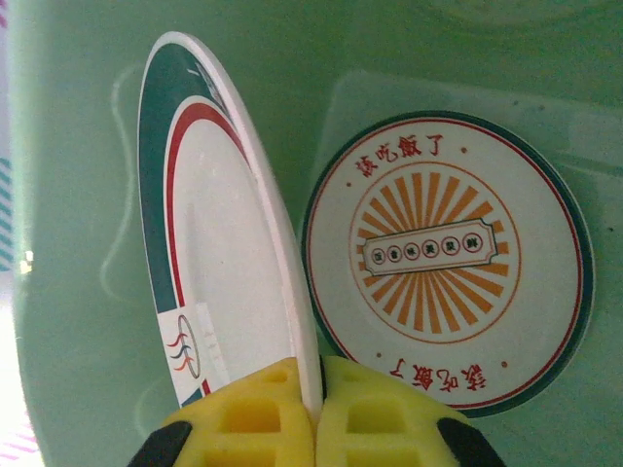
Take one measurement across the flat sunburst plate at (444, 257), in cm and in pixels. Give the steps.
True size ≈ 17.5 cm
Edge pixels: (315, 190), (587, 320)
Size in the image = √((587 − 315)² + (320 − 190)²) = 301 px
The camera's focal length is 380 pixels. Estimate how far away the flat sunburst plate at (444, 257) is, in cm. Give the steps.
Distance = focal length × true size ÷ size in the image = 380 × 17.5 ÷ 301 = 22.1 cm
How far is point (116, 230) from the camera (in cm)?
22.1
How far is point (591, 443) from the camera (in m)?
0.190
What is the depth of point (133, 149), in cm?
21.1
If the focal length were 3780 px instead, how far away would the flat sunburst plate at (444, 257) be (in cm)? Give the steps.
Distance = focal length × true size ÷ size in the image = 3780 × 17.5 ÷ 301 = 219.8 cm
